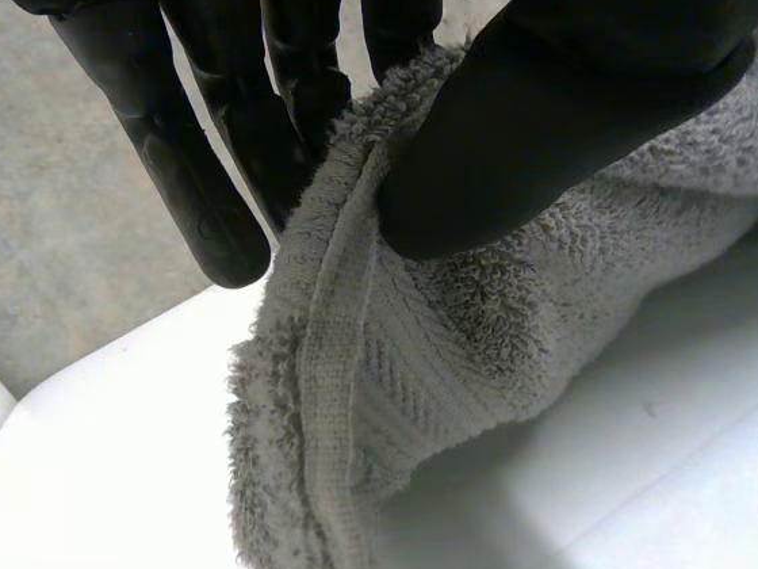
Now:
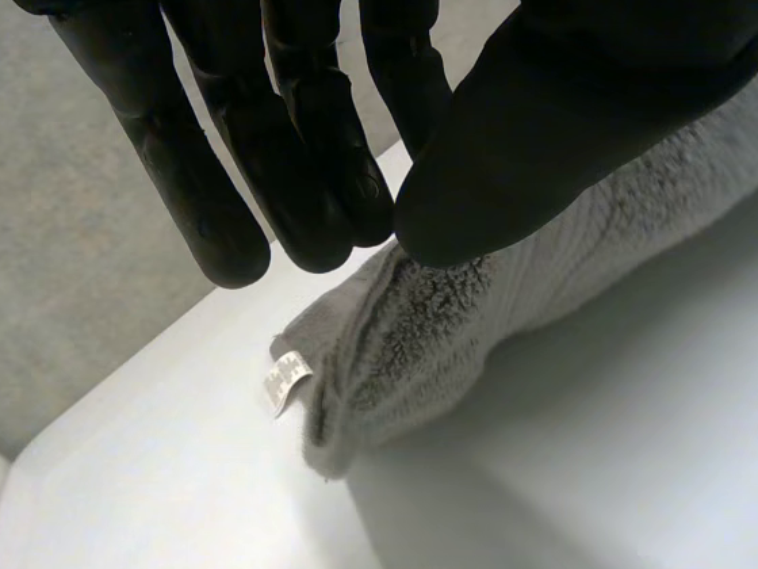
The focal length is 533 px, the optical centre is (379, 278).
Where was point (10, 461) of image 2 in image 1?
[16, 399]
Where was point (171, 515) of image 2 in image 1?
[170, 520]
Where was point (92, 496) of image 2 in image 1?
[85, 465]
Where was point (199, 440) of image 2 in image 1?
[225, 426]
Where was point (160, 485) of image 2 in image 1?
[166, 474]
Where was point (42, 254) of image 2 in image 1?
[93, 174]
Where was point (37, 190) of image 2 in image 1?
[101, 101]
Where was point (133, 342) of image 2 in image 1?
[173, 293]
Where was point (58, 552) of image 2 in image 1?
[28, 528]
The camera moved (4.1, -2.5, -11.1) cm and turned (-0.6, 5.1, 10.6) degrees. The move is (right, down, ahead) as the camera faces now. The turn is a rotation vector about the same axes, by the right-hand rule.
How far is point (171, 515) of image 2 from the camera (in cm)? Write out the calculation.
Match in image 1: (170, 520)
Lens distortion: small
Without the rotation = (170, 520) rotated by (0.6, -5.1, -10.6) degrees = (165, 562)
Shift in y = 562 - 515 = 47 px
Pixels from centre = 562 - 278 = 284 px
Depth = (focal length * move down - pixels from centre * move ahead) / shift = (533 * (-2.5) - 284 * (-11.1)) / 47 = (-1332.5 - (-3152.4)) / 47 = 1819.9 / 47 = 38.7 cm
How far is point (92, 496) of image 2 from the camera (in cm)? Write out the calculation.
Match in image 1: (85, 465)
Lens distortion: small
Without the rotation = (85, 465) rotated by (0.6, -5.1, -10.6) degrees = (63, 526)
Shift in y = 526 - 496 = 30 px
Pixels from centre = 526 - 278 = 248 px
Depth = (focal length * move down - pixels from centre * move ahead) / shift = (533 * (-2.5) - 248 * (-11.1)) / 30 = (-1332.5 - (-2752.8)) / 30 = 1420.3 / 30 = 47.3 cm
